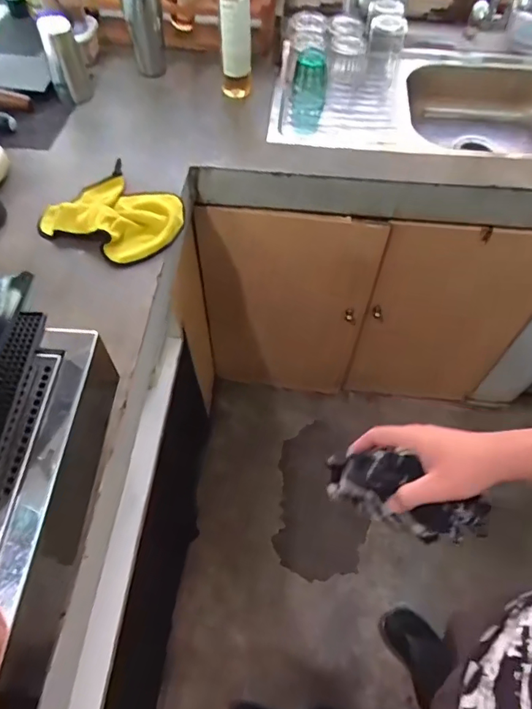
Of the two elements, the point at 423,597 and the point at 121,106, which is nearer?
the point at 121,106

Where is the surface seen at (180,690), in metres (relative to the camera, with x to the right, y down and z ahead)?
(-0.203, 0.798, 1.129)

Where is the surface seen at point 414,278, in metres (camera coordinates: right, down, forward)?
(0.355, -0.181, 1.137)

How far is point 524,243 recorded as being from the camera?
3.323ft

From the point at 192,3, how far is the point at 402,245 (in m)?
0.809

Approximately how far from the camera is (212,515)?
4.371 ft

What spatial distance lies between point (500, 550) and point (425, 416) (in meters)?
0.449

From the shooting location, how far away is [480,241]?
101.9cm

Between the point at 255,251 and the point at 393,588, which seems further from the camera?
the point at 393,588

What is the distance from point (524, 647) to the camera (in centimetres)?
35.2

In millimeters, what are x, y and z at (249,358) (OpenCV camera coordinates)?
(-48, 12, 1421)

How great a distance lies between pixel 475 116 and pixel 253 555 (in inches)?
51.29

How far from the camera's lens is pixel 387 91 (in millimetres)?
1140

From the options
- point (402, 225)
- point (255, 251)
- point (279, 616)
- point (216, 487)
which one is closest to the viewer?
point (402, 225)

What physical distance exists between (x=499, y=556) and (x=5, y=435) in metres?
1.297

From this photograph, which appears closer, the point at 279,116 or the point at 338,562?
the point at 279,116

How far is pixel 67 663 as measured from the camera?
0.501m

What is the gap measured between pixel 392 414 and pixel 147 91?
1.146 m

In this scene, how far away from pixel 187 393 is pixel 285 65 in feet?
2.923

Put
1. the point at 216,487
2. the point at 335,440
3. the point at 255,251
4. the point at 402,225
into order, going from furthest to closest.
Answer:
1. the point at 335,440
2. the point at 216,487
3. the point at 255,251
4. the point at 402,225

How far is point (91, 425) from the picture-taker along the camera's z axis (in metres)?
0.810

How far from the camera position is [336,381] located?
1.494m

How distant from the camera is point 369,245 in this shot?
105.2 centimetres
